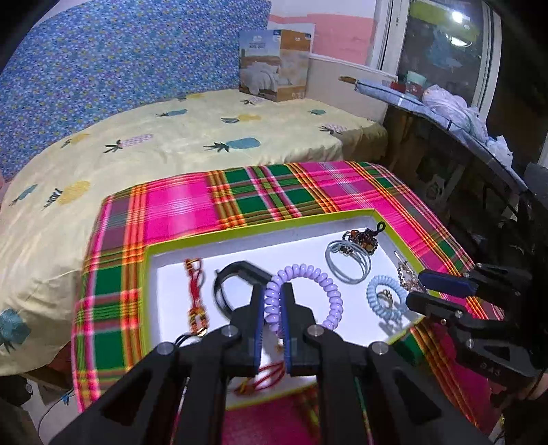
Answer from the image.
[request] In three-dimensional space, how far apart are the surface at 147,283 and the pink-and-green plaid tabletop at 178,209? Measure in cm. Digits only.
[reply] 12.6
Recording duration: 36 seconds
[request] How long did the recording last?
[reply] The recording lasted 36 seconds.
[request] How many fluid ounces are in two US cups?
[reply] There are 16 US fluid ounces in two US cups.
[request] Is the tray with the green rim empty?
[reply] No, the tray has several bracelets and other small items in it.
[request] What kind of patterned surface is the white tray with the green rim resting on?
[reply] The tray is resting on a colourful plaid cloth.
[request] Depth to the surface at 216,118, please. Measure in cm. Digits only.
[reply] 78.7
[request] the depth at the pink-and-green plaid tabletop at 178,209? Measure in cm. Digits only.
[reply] 26.2
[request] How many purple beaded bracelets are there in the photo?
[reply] There is one purple beaded bracelet.
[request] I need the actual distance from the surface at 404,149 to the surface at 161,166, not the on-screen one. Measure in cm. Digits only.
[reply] 99.1
